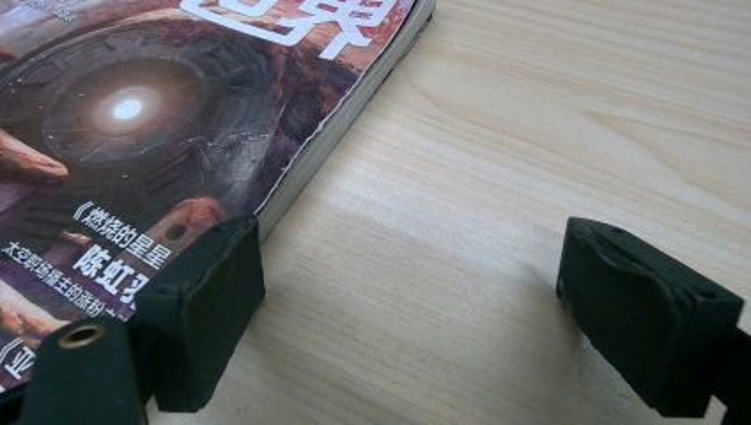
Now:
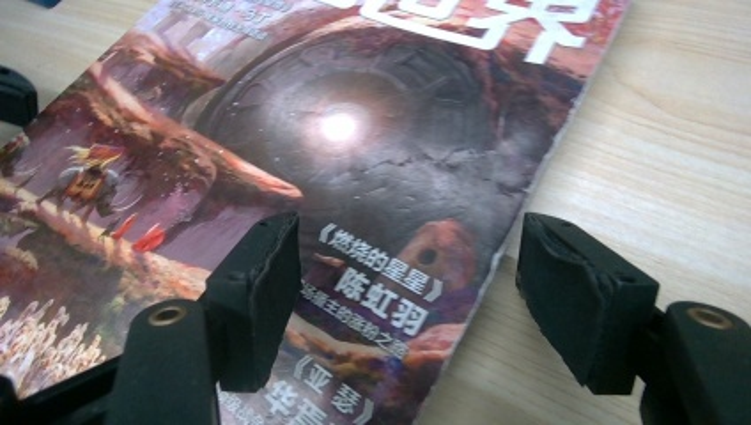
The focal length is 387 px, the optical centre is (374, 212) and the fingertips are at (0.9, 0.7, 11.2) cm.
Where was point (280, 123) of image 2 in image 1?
[65, 101]
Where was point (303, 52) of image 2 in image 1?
[110, 36]
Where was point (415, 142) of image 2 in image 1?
[197, 125]
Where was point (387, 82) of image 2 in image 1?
[187, 69]
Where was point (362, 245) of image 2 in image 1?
[115, 222]
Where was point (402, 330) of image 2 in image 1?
[129, 305]
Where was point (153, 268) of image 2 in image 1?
out of view
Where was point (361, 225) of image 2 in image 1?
[120, 203]
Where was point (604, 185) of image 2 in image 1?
[377, 172]
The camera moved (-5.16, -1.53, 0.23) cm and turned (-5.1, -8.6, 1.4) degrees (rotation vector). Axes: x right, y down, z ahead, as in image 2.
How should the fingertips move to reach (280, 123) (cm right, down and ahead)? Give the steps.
In image 1: (65, 101)
Lens distortion: small
Corrected for the turn = (65, 101) rotated by (5.1, 8.6, -1.4) degrees = (141, 82)
Disparity in x = 141 - 280 = -139 px
Pixels from centre = 141 - 374 = -233 px
Depth = (focal length · move right - pixels from centre · move ahead) / disparity = (387 · (-5.16) - (-233) · 0.23) / (-139) = (-1996.92 - (-53.59)) / (-139) = -1943.33 / (-139) = 14.0 cm
Right of the camera = (x - centre x) · depth / focal length = (280 - 374) · 14.0 / 387 = -3.4 cm
Down from the camera = (y - centre y) · depth / focal length = (123 - 212) · 14.0 / 387 = -3.2 cm
From the fingertips = (right, down, depth) - fingertips = (-3.4, -3.2, 14.0) - (0.9, 0.7, 11.2) = (-4.3, -3.9, 2.8) cm
Between the fingers? no
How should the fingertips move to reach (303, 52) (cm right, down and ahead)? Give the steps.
In image 1: (110, 36)
Lens distortion: small
Corrected for the turn = (110, 36) rotated by (5.1, 8.6, -1.4) degrees = (175, 16)
Disparity in x = 175 - 303 = -128 px
Pixels from centre = 175 - 374 = -199 px
Depth = (focal length · move right - pixels from centre · move ahead) / disparity = (387 · (-5.16) - (-199) · 0.23) / (-128) = (-1996.92 - (-45.77)) / (-128) = -1951.15 / (-128) = 15.2 cm
Right of the camera = (x - centre x) · depth / focal length = (303 - 374) · 15.2 / 387 = -2.8 cm
Down from the camera = (y - centre y) · depth / focal length = (52 - 212) · 15.2 / 387 = -6.3 cm
From the fingertips = (right, down, depth) - fingertips = (-2.8, -6.3, 15.2) - (0.9, 0.7, 11.2) = (-3.7, -7.0, 4.0) cm
Between the fingers? no
